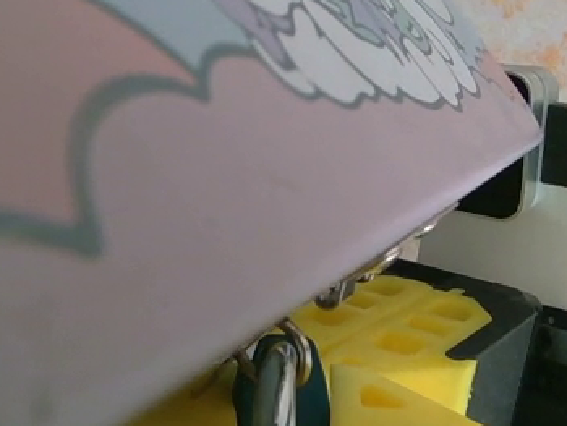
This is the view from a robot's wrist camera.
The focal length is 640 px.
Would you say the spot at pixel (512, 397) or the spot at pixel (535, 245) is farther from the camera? the spot at pixel (535, 245)
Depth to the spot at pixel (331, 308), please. approximately 15.0 cm
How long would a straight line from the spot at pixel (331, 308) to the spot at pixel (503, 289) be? approximately 5.1 cm
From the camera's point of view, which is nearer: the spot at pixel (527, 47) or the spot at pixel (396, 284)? the spot at pixel (396, 284)
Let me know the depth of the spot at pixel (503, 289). approximately 17.1 cm
